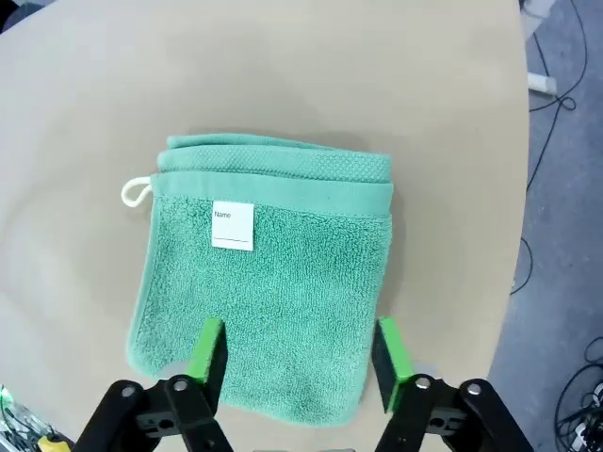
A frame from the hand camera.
the spot at pixel (427,22) or the spot at pixel (67,54) nearer to camera
The spot at pixel (427,22).
Pick the farther one: the label at pixel (233,225) or the spot at pixel (538,102).
The spot at pixel (538,102).
From the label at pixel (233,225), how far is the spot at pixel (67,54) in inches? No need to be exact.
12 in.
What's the extra depth of the spot at pixel (42,337) beyond the green towel at pixel (268,282) in inches? No need to be exact.
4 in.
Is the spot at pixel (240,163) at less than 6 in from the camera? Yes or no?
No.
How far is the spot at pixel (240,163) located from the green towel at pixel (268,282) in inches? No need to be exact.
3 in.
How far does the camera sit from the spot at pixel (254,169) in inches? No need to be exact.
8 in.
